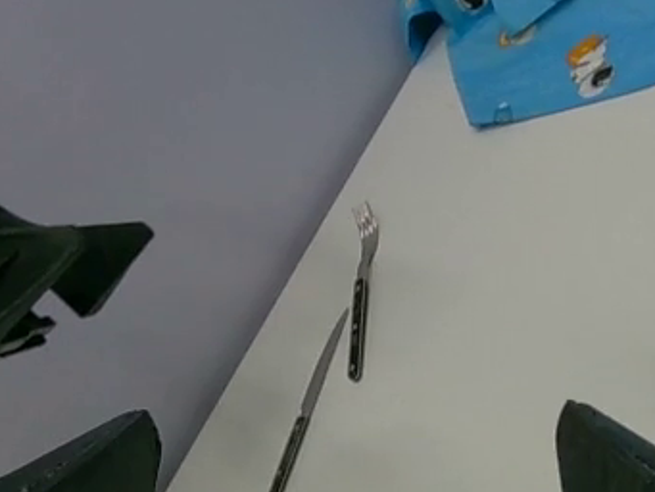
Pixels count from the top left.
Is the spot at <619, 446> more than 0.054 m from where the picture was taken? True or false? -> true
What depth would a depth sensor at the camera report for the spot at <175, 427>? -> 0.916 m
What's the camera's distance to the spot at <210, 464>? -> 0.826 m
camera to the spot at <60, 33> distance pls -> 0.800 m
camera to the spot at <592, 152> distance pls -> 0.617 m
